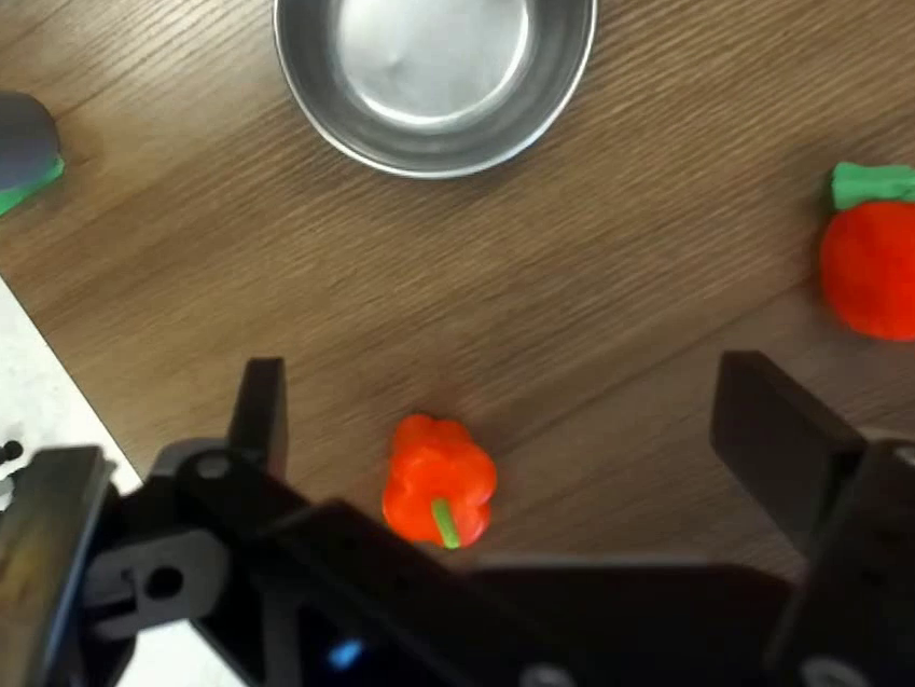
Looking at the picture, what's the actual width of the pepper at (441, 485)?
45 millimetres.

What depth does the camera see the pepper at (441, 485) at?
337 millimetres.

